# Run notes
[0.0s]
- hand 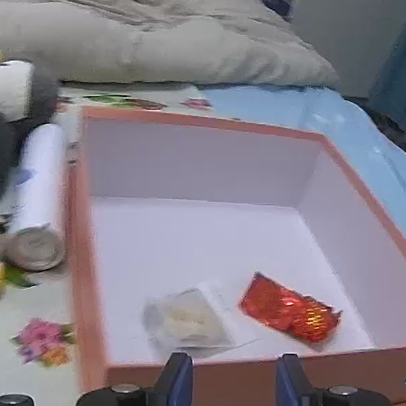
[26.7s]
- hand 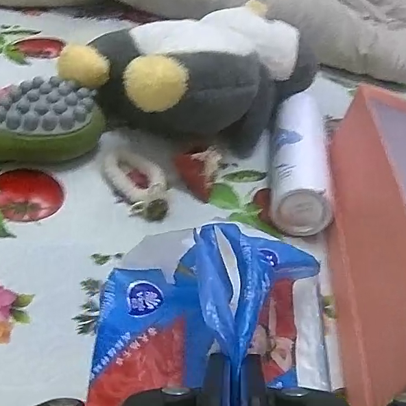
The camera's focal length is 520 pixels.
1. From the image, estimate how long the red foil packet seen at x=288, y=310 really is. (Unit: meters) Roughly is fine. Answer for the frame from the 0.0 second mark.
about 0.10 m
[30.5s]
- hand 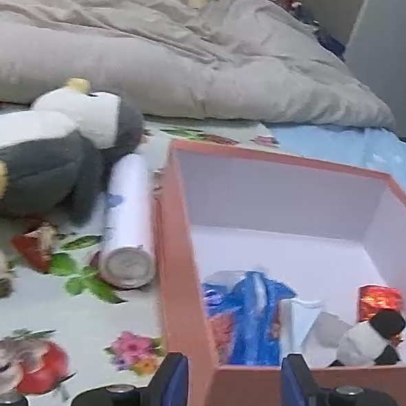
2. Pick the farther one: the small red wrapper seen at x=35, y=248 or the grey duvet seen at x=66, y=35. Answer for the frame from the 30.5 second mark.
the grey duvet
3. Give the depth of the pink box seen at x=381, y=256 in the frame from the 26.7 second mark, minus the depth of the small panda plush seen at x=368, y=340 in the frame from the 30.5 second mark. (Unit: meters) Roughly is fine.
-0.10 m
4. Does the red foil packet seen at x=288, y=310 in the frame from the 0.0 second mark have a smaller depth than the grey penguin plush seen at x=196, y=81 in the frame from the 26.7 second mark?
no
